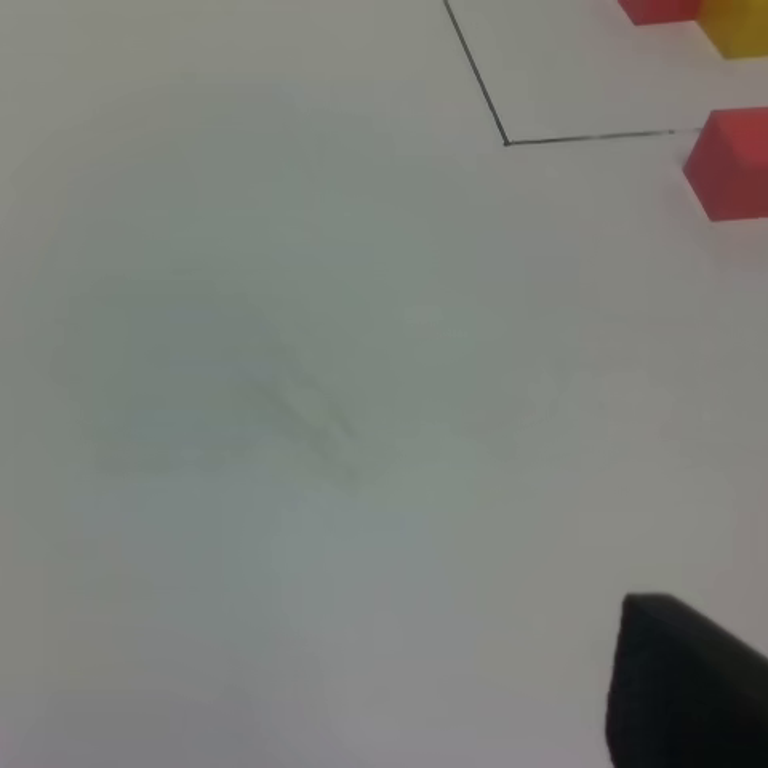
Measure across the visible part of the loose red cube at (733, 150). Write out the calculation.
Actual size ≈ 5.7 cm
Endpoints: (733, 109), (733, 220)
Size in the image = 220 − 109 = 111 px
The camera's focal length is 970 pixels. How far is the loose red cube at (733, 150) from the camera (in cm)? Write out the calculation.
Depth = focal length × actual size / size in the image = 970 × 5.7 / 111 = 49.8 cm
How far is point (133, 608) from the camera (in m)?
0.362
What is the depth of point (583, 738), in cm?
34.9
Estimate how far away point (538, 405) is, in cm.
43.5
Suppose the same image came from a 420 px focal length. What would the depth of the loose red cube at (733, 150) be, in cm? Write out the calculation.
Depth = focal length × actual size / size in the image = 420 × 5.7 / 111 = 21.6 cm
